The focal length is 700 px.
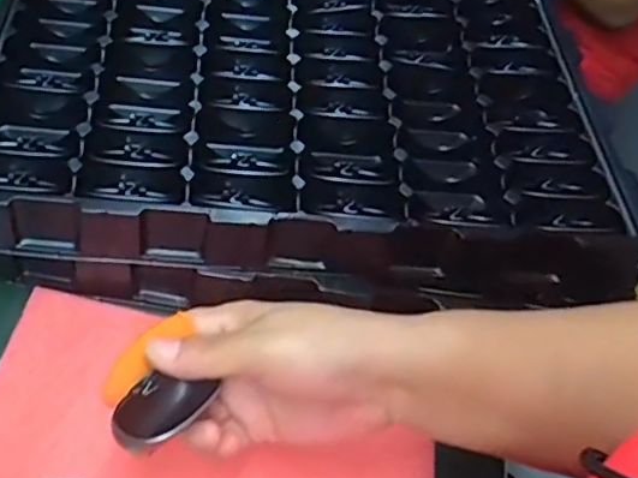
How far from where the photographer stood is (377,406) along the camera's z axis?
347mm

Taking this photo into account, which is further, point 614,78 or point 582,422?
point 614,78

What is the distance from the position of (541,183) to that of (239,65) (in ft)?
0.775

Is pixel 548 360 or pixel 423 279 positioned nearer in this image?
pixel 548 360

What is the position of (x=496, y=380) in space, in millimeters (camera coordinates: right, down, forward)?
(85, 68, 355)

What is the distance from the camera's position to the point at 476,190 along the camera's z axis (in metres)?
0.523

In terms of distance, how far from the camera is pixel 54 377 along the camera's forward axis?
16.10 inches

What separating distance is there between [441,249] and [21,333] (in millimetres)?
268

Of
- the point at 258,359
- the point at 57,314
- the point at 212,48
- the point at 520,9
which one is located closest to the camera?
the point at 258,359

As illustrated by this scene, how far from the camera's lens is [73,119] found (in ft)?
1.597

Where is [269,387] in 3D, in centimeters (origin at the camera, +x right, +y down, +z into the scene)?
(-2.4, 7.1, 34.0)

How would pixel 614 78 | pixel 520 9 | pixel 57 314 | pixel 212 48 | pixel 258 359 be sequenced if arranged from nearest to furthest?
1. pixel 258 359
2. pixel 57 314
3. pixel 212 48
4. pixel 520 9
5. pixel 614 78

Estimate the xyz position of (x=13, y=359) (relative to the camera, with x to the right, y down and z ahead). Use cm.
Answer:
(-18.3, 7.2, 40.8)

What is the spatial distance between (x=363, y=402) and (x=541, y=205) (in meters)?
0.223

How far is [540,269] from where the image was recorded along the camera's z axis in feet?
1.568

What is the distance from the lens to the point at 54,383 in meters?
0.407

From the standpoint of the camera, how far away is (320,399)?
34.1 cm

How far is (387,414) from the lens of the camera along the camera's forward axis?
0.349 meters

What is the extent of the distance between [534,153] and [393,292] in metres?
0.163

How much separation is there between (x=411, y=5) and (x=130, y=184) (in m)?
0.315

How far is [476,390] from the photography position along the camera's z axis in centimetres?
35.4

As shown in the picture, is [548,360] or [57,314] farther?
[57,314]

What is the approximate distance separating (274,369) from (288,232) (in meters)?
0.130
